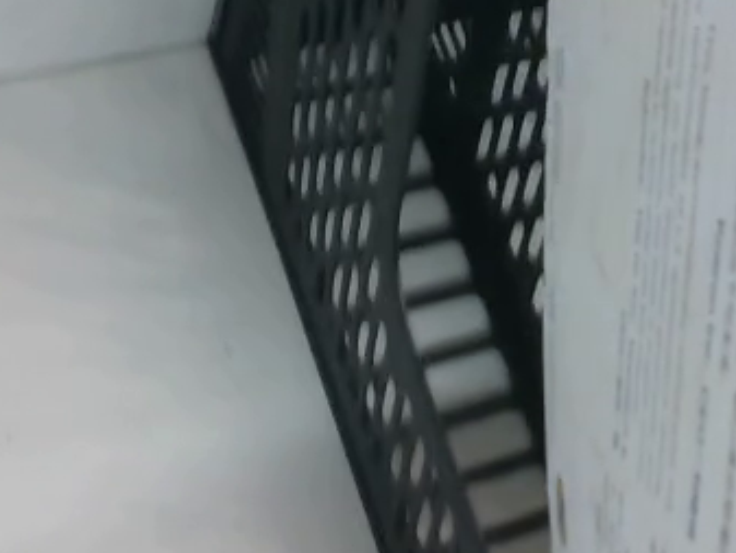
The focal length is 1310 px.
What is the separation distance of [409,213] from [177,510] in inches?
5.81

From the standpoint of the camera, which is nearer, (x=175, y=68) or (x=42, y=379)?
(x=42, y=379)

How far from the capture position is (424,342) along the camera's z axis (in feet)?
1.702

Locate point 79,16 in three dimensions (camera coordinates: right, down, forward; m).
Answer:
(-0.111, -0.101, 0.528)

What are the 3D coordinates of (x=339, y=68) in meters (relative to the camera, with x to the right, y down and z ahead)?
(-0.009, -0.068, 0.436)

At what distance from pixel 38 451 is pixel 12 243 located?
83 millimetres

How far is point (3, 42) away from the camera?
52.5 centimetres

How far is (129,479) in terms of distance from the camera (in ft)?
1.633

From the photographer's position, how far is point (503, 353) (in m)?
0.519

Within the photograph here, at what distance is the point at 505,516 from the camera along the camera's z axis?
1.628 ft

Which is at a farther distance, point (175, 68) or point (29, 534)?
point (175, 68)

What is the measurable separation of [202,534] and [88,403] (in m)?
0.065

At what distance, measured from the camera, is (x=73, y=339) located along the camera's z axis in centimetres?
51.4

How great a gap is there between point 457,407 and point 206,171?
0.145 metres

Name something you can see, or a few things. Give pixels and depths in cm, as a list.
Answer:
- stand (372,221): 43.2 cm

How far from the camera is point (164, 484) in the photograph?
0.499 metres

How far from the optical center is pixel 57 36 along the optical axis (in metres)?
0.535
